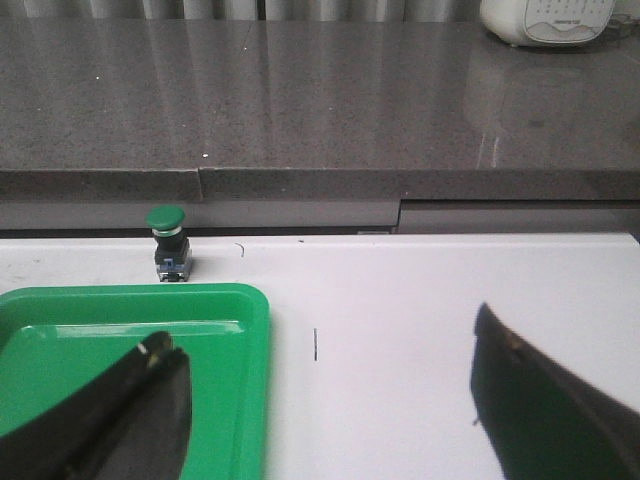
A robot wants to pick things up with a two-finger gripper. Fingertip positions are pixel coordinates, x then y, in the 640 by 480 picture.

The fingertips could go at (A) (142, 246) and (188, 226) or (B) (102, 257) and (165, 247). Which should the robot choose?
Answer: A

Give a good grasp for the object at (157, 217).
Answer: [[139, 245], [198, 234]]

